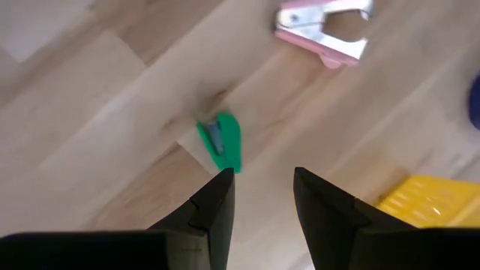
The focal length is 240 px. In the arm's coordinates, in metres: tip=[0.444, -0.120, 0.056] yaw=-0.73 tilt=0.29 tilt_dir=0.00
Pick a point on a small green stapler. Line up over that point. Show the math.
Small green stapler: pixel (221, 141)
Spot straight below the gripper: (241, 148)
Offset right in the image ≈ -0.014 m
Offset up in the image ≈ 0.008 m
Image right, in the arm's axes = (cos(yaw), sin(yaw)) = (cos(-0.73), sin(-0.73)) = (0.745, -0.667)
Image up, in the arm's axes = (-sin(yaw), cos(yaw)) = (0.667, 0.745)
Move = offset right · image right + offset up · image up = -0.014 · (0.745, -0.667) + 0.008 · (0.667, 0.745) = (-0.005, 0.015) m
Target = tip + move = (0.444, -0.120) + (-0.005, 0.015) = (0.439, -0.105) m
Length of the move = √((-0.005)² + 0.015²) = 0.016 m
Lined up to begin with (within 0.02 m)? 0.016 < 0.02, so yes
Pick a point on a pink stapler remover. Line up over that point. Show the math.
Pink stapler remover: pixel (322, 29)
Spot straight below the gripper: (241, 148)
Offset right in the image ≈ 0.048 m
Offset up in the image ≈ 0.075 m
Image right, in the arm's axes = (cos(yaw), sin(yaw)) = (cos(-0.73), sin(-0.73)) = (0.745, -0.667)
Image up, in the arm's axes = (-sin(yaw), cos(yaw)) = (0.667, 0.745)
Move = offset right · image right + offset up · image up = 0.048 · (0.745, -0.667) + 0.075 · (0.667, 0.745) = (0.086, 0.024) m
Target = tip + move = (0.444, -0.120) + (0.086, 0.024) = (0.530, -0.096) m
Length of the move = √(0.086² + 0.024²) = 0.089 m
Lined up to begin with (within 0.02 m)? 0.089 ≥ 0.02, so no
